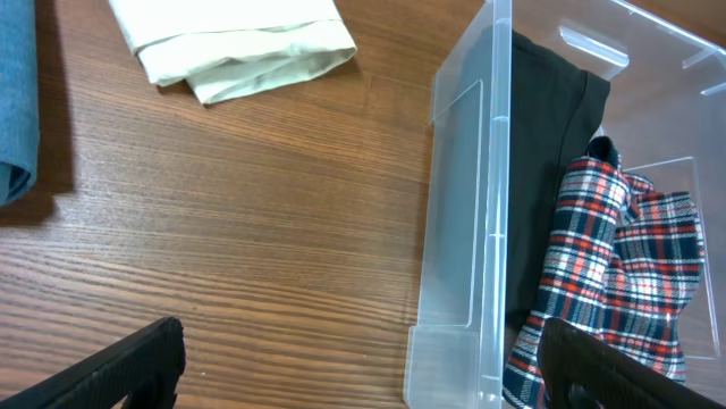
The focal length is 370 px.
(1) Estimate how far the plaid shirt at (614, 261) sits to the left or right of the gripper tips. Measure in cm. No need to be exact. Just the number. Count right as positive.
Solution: +23
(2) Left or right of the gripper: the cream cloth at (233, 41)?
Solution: left
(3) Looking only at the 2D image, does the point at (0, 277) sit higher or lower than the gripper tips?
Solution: higher
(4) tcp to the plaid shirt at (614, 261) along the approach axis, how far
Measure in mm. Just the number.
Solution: 215
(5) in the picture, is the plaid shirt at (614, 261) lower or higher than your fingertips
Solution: higher
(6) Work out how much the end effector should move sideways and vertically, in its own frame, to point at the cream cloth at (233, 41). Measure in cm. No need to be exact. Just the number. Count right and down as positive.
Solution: -11, -6
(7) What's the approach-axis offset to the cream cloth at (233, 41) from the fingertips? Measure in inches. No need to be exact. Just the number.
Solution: 10
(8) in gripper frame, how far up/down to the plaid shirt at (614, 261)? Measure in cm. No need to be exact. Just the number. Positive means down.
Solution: +13
